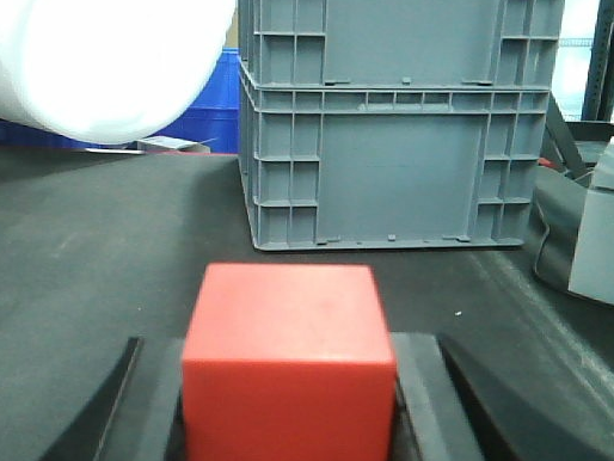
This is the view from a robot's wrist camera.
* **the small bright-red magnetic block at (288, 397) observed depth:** 90 millimeters
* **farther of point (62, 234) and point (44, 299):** point (62, 234)
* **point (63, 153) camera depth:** 1342 millimeters
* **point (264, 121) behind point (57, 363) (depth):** 215 millimeters
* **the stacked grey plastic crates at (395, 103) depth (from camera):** 782 millimeters
